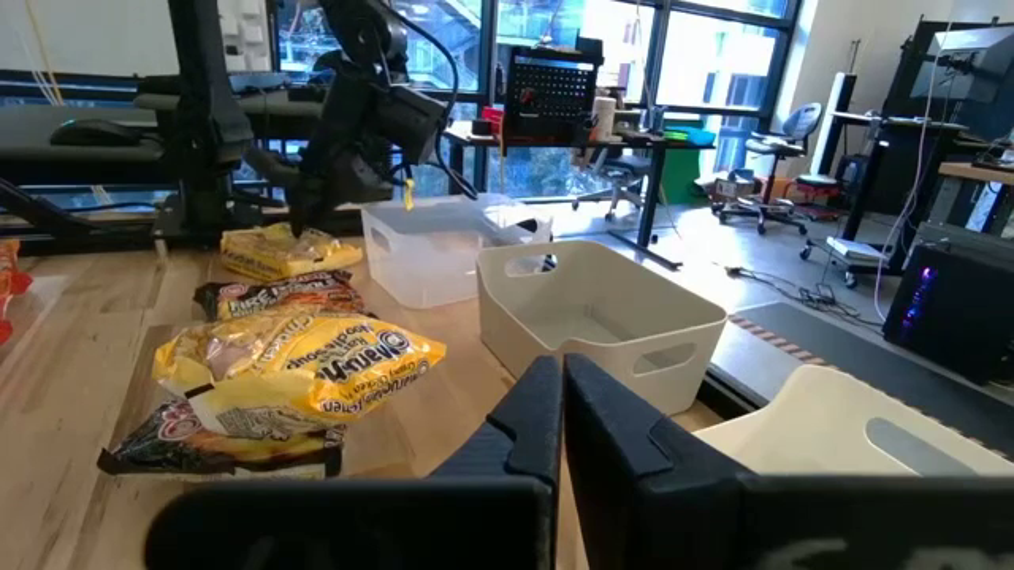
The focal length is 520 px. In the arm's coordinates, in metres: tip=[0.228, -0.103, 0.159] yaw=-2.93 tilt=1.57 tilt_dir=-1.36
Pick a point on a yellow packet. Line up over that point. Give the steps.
Yellow packet: pixel (282, 372)
Spot straight below the gripper: below the picture
Gap right in the picture ≈ -0.125 m
Gap up in the picture ≈ 0.142 m
Picture right, in the arm's axes = (cos(yaw), sin(yaw)) = (cos(-2.93), sin(-2.93)) = (-0.978, -0.210)
Picture up, in the arm's axes = (-sin(yaw), cos(yaw)) = (0.210, -0.978)
Move = gap right × picture right + gap up × picture up = -0.125 × (-0.978, -0.210) + 0.142 × (0.210, -0.978) = (0.152, -0.113) m
Target = tip + move = (0.228, -0.103) + (0.152, -0.113) = (0.380, -0.216) m
Distance to move = √(0.152² + (-0.113)²) = 0.189 m
Already lined up (within 0.02 m)? 0.189 ≥ 0.02, so no
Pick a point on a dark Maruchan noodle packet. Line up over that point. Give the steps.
Dark Maruchan noodle packet: pixel (170, 448)
Spot straight below the gripper: below the picture
Gap right in the picture ≈ -0.182 m
Gap up in the picture ≈ 0.128 m
Picture right, in the arm's axes = (cos(yaw), sin(yaw)) = (cos(-2.93), sin(-2.93)) = (-0.978, -0.210)
Picture up, in the arm's axes = (-sin(yaw), cos(yaw)) = (0.210, -0.978)
Move = gap right × picture right + gap up × picture up = -0.182 × (-0.978, -0.210) + 0.128 × (0.210, -0.978) = (0.205, -0.087) m
Target = tip + move = (0.228, -0.103) + (0.205, -0.087) = (0.433, -0.190) m
Distance to move = √(0.205² + (-0.087)²) = 0.223 m
Already lined up (within 0.02 m)? 0.223 ≥ 0.02, so no
